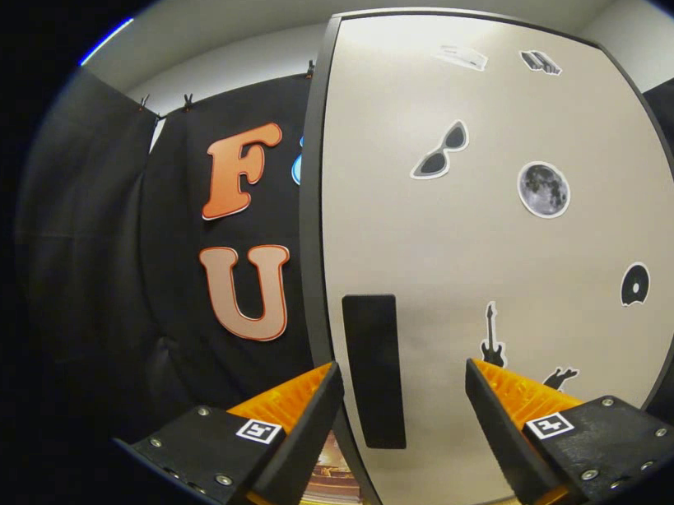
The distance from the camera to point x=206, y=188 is 78.3 cm.
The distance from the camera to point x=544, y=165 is 14.4 cm.
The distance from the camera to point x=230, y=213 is 75.9 cm.
